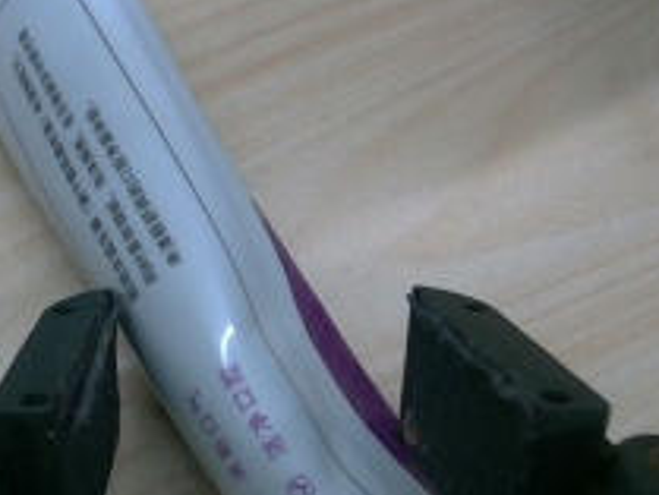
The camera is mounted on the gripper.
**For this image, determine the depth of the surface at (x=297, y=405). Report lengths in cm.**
8 cm.

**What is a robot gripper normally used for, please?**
Grasping and holding objects

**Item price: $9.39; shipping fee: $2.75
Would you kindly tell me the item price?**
$9.39

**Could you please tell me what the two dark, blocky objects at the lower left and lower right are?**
The gripper's jaws

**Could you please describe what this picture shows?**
A white tube with purple areas and printed Chinese-style text lies on a light wood-grain surface, between the two dark jaws of a gripper.

